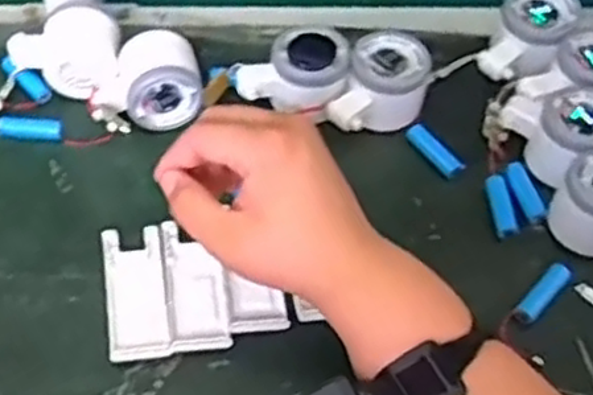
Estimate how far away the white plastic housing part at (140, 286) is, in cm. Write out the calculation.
Edges: (115, 229), (126, 363)
Actual size: about 9.1 cm
Apparent size = sqrt((126 - 115)^2 + (363 - 229)^2) = 134 px
Focal length: about 830 px
Distance = focal length * actual size / apparent size = 830 * 9.1 / 134 = 56.4 cm
